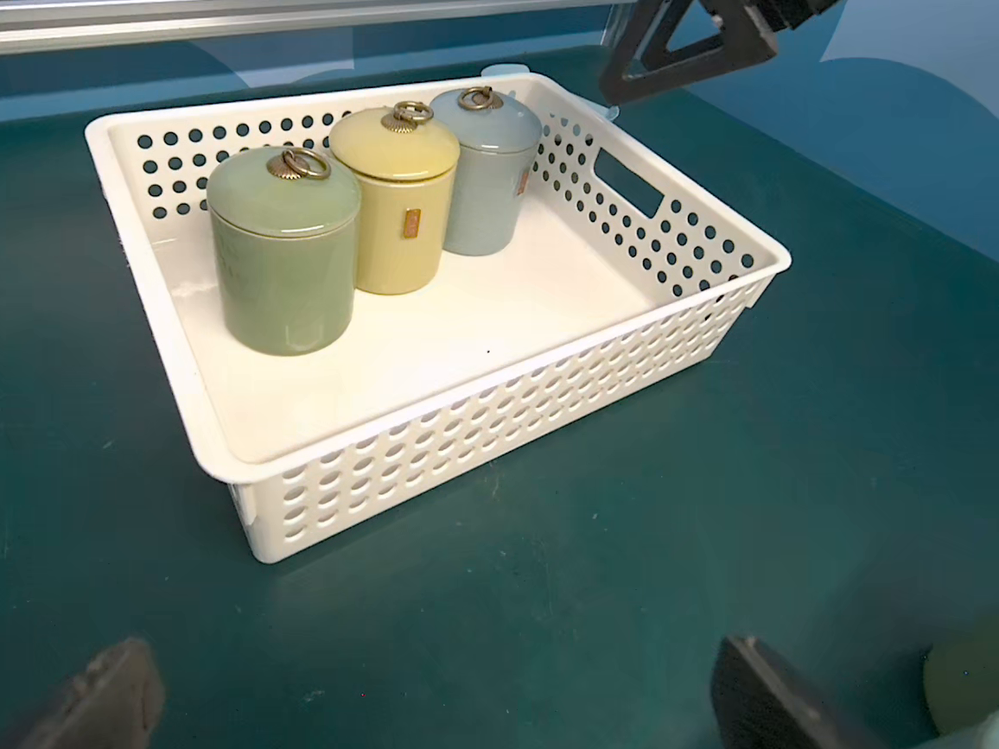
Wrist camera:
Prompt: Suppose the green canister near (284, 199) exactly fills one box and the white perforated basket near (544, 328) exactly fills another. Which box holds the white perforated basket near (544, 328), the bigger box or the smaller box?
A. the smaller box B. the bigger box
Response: B

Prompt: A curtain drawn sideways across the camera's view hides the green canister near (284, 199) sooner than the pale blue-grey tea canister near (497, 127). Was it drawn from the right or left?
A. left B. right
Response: A

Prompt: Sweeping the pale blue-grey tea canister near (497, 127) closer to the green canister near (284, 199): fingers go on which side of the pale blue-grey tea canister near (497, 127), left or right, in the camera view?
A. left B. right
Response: B

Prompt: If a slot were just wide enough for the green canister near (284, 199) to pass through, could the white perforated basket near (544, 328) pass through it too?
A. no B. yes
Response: A

